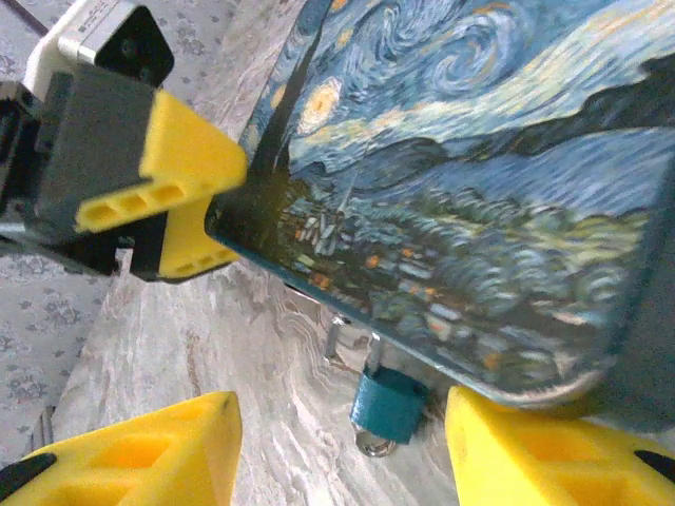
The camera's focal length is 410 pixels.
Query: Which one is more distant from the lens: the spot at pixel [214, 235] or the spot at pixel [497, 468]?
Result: The spot at pixel [214, 235].
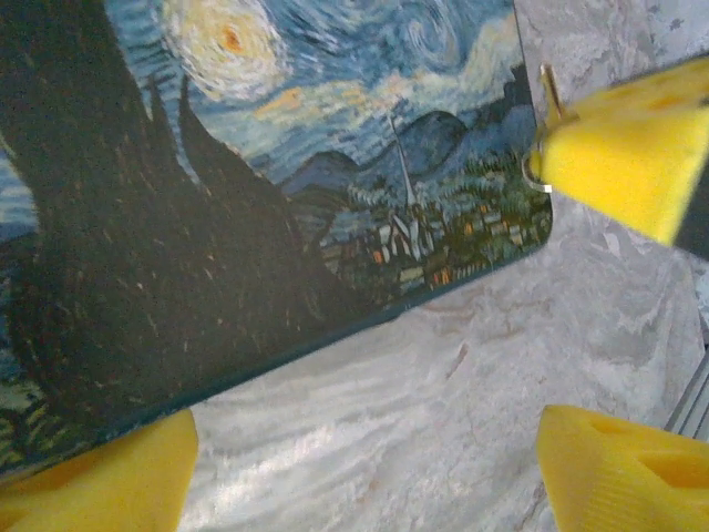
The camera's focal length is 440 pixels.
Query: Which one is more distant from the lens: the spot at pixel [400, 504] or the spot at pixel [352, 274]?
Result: The spot at pixel [400, 504].
